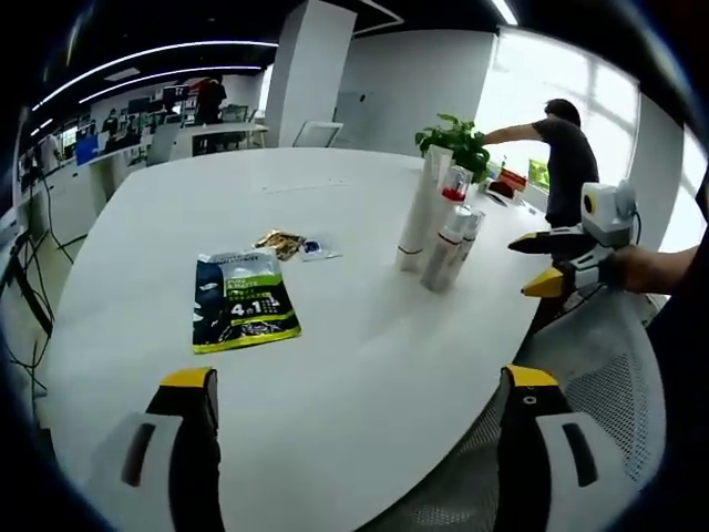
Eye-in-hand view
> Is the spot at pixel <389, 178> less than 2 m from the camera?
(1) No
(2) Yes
2
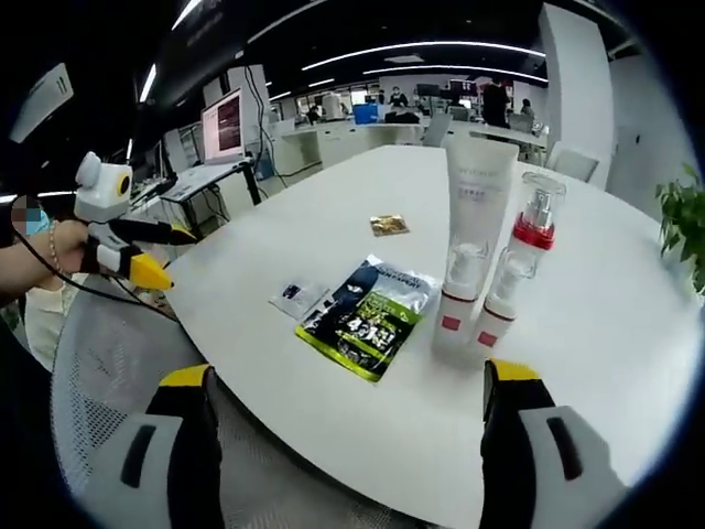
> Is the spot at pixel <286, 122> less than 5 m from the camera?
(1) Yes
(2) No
1
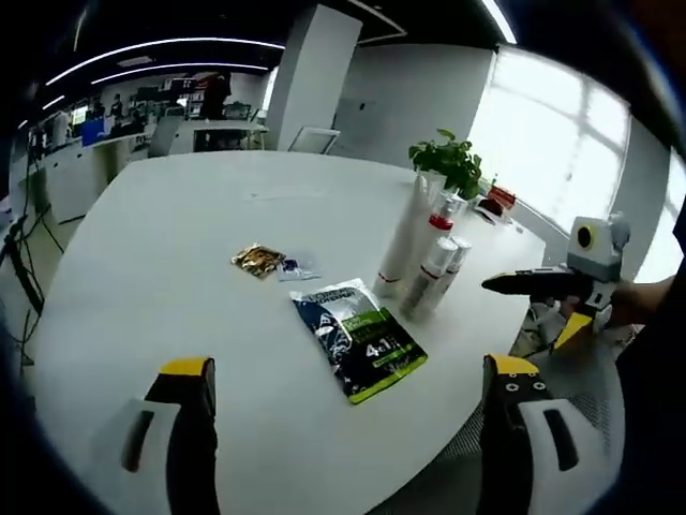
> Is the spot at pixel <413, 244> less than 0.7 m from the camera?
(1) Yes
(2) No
1
